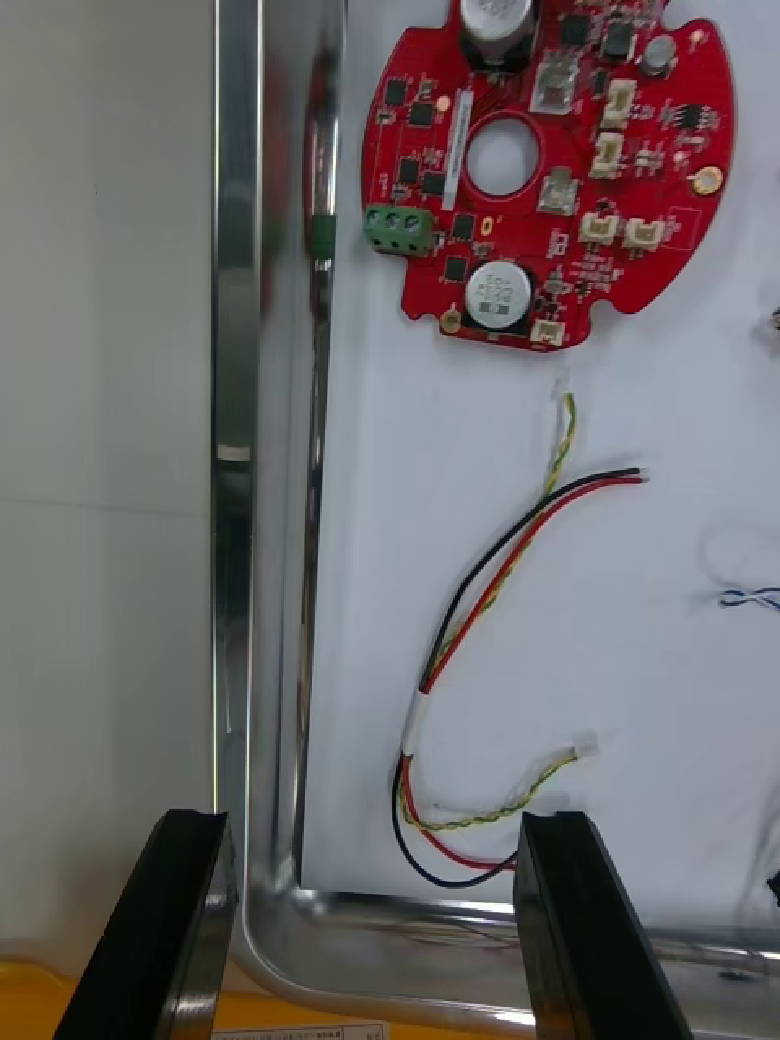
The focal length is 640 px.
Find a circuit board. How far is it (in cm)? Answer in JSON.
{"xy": [543, 163], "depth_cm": 15.7}
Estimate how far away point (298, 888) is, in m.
0.231
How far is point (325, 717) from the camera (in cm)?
21.6
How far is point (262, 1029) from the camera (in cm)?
24.9
